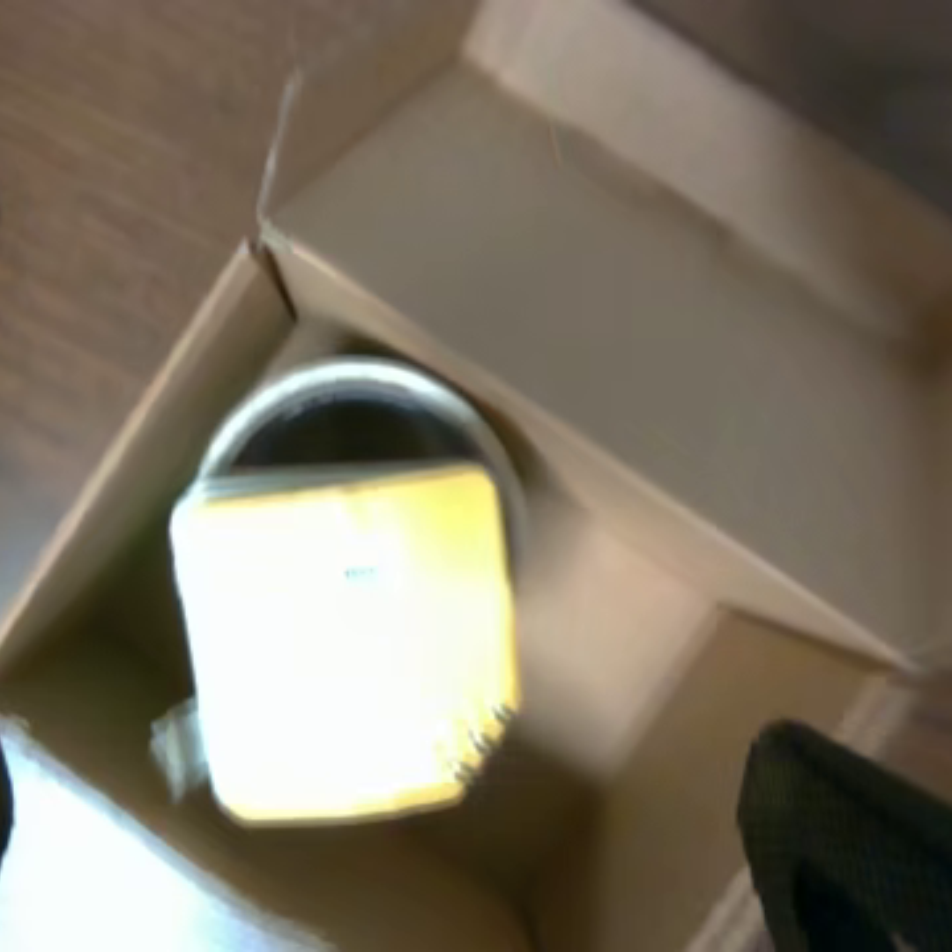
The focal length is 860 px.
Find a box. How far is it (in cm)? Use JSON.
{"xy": [744, 347], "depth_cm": 25.6}
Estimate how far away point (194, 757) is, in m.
0.215
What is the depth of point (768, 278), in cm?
28.7
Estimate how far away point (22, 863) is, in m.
0.309
